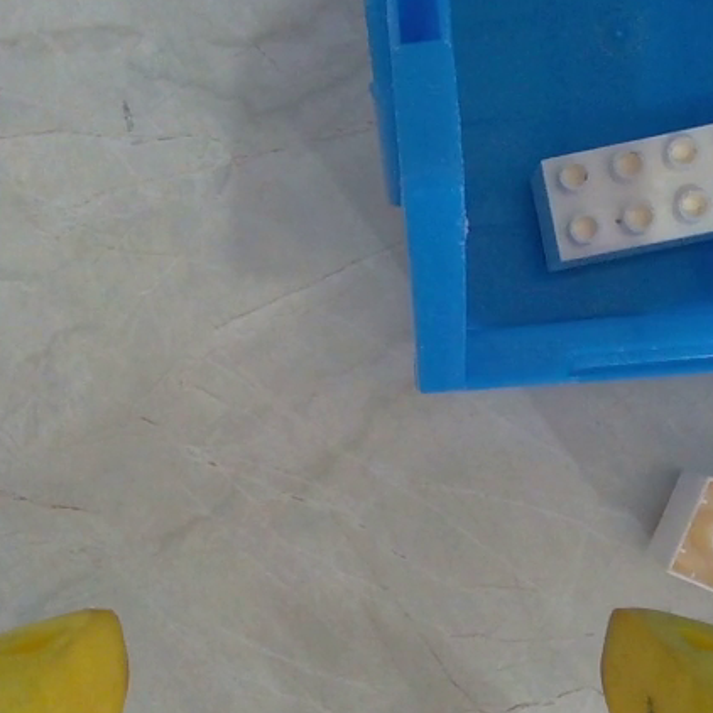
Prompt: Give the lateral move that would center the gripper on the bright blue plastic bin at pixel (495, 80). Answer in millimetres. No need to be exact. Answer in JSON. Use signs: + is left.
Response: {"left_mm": -46}

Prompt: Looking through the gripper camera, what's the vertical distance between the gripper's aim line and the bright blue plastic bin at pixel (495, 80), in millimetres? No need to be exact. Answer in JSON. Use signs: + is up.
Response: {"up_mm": 71}

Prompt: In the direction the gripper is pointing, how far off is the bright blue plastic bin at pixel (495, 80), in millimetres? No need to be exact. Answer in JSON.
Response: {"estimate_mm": 175}

